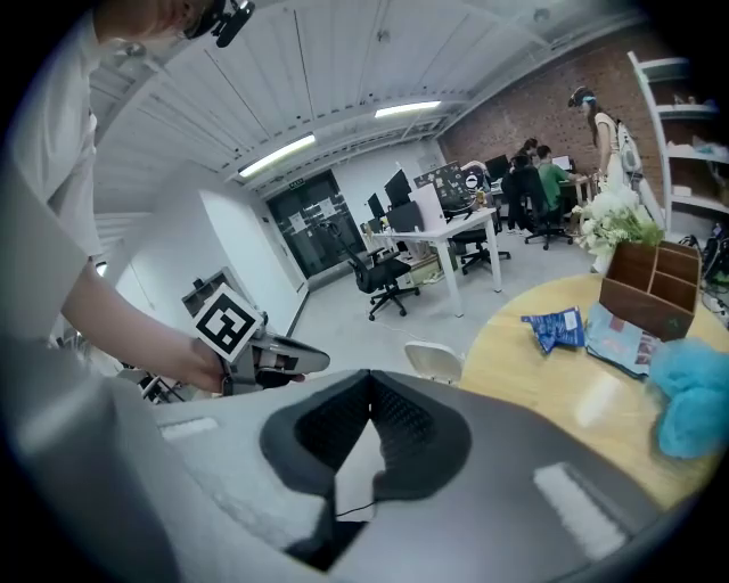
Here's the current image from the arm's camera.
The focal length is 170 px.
Q1. Work out whether pixel column 246, row 193 or pixel column 502, row 185 is the more distant one. Reply in plain English.
A1. Measured from the camera, the farther of pixel column 246, row 193 and pixel column 502, row 185 is pixel column 246, row 193.

Q2. Can you tell me whether pixel column 261, row 366 or pixel column 457, row 137 is closer to the camera? Reply in plain English.
A2. Of pixel column 261, row 366 and pixel column 457, row 137, the lower depth value goes to pixel column 261, row 366.

Q3. how about pixel column 314, row 263, is it farther than 8 ft from the camera
A3. Yes

Q4. For pixel column 277, row 219 and pixel column 238, row 286, whose distance to the camera is larger? Reply in plain English.
A4. Depth comparison of pixel column 277, row 219 and pixel column 238, row 286: the farther is pixel column 277, row 219.

